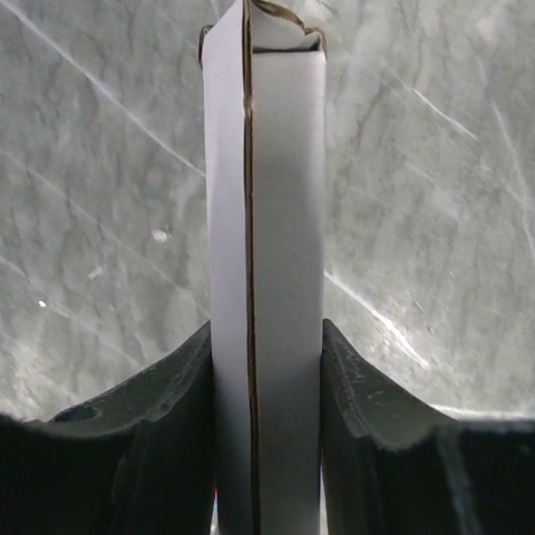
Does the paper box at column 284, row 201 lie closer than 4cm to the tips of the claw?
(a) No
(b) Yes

(a)

